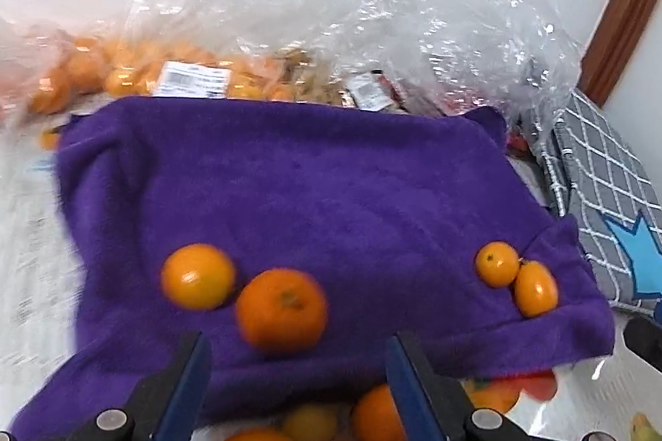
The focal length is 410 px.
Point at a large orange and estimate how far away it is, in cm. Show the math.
Pixel: (280, 310)
Edge pixels: (235, 311), (327, 311)
Size in the image = 327 − 235 = 92 px
Real size ≈ 4.3 cm
Depth = focal length × real size / size in the image = 410 × 4.3 / 92 = 19.2 cm
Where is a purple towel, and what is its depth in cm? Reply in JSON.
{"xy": [380, 205], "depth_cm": 29.8}
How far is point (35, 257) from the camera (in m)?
0.20
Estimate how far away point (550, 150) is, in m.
0.38
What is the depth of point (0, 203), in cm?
21.9
